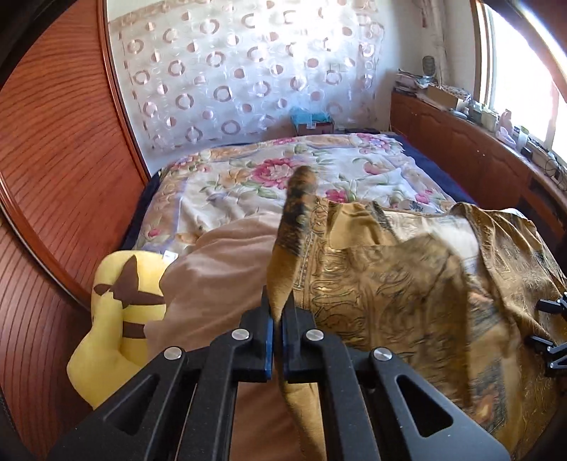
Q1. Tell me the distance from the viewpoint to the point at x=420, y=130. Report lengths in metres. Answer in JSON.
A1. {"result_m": 1.38}

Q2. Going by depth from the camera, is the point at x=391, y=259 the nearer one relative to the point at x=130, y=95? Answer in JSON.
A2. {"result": true}

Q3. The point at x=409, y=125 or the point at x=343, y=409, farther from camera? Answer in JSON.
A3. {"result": "point at x=409, y=125"}

